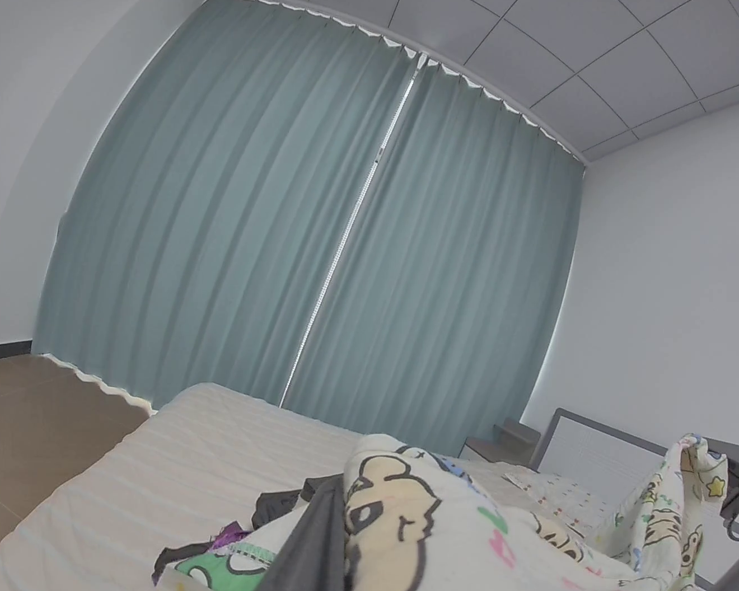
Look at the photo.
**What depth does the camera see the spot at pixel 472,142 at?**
185.1 cm

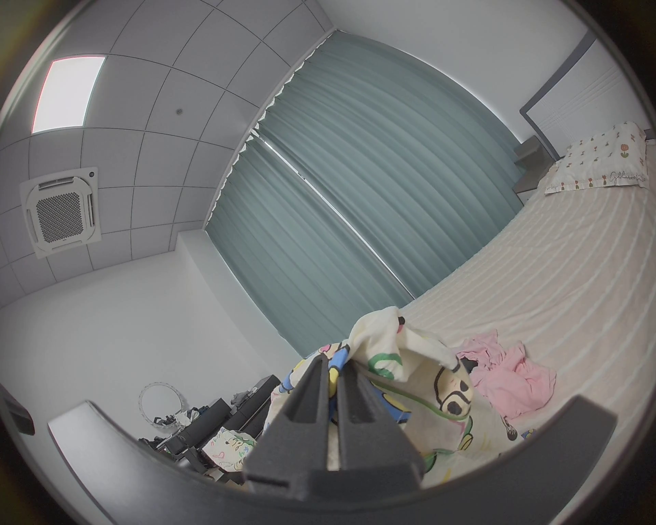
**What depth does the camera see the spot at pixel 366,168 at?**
138.4 cm

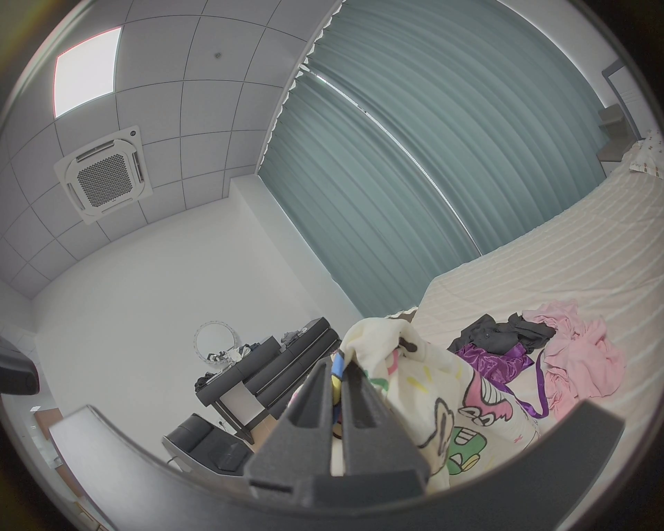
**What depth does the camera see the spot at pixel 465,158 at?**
96.3 cm

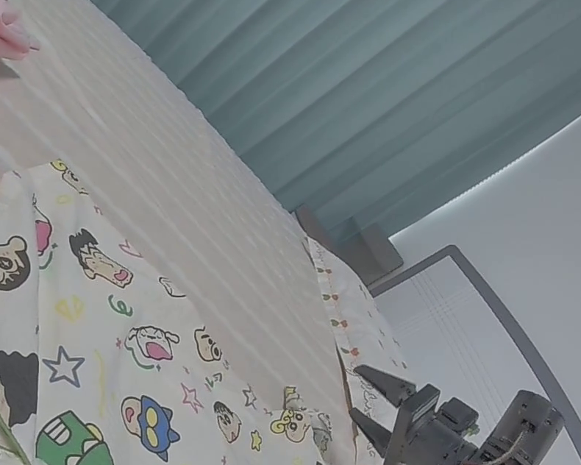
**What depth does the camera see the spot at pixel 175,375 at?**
27.6 cm

